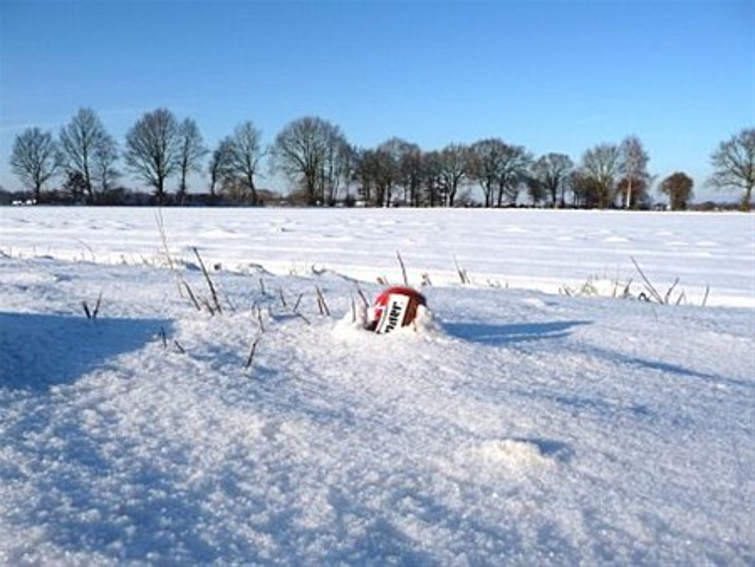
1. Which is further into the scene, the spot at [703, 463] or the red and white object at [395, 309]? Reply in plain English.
It's the red and white object at [395, 309].
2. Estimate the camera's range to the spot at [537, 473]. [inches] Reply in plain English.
Close to 33.6 inches.
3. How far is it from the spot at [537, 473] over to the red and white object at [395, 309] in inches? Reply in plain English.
My estimate is 13.2 inches.
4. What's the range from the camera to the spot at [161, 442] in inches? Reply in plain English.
About 34.6 inches.
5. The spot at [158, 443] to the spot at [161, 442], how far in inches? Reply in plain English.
0.2 inches or so.
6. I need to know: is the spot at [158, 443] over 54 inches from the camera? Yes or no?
No.
